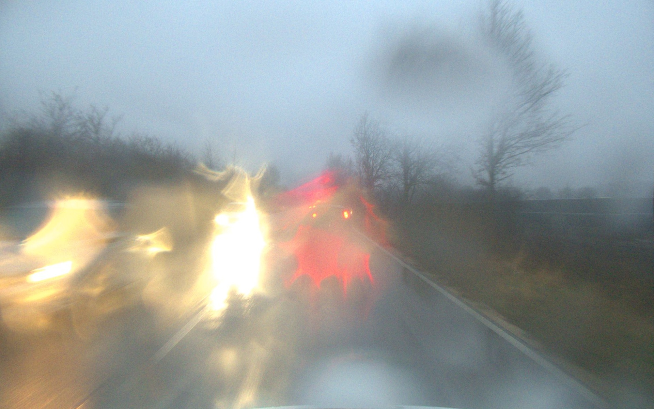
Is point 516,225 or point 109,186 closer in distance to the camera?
point 516,225

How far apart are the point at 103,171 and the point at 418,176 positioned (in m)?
19.0

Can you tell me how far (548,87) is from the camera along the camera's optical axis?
63.1 feet

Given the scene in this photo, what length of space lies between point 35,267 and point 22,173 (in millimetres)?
13796

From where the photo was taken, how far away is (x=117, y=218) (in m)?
9.30

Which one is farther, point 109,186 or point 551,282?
point 109,186

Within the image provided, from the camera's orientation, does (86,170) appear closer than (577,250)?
No

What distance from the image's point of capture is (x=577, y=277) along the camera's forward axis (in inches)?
473

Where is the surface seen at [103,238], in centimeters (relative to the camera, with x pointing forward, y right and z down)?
(795, -331, 52)

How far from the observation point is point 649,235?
34.4ft

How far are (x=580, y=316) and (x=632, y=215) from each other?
14.7 feet

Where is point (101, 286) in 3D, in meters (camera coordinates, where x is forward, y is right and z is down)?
(7.52, -3.16, 1.11)

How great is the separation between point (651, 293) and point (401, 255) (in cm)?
848

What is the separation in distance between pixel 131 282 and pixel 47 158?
14542 millimetres

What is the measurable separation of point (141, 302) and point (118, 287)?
506 mm

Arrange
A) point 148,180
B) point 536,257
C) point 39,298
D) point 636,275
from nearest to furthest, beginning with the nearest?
point 39,298, point 636,275, point 536,257, point 148,180

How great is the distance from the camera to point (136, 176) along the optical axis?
3118cm

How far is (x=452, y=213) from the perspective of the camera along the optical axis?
2902cm

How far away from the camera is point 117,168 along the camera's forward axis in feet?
90.9

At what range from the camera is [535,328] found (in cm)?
712

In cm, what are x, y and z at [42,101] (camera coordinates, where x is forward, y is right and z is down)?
(2860, -1507, -493)

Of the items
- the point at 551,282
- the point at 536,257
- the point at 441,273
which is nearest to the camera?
the point at 551,282

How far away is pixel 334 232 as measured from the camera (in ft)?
63.1
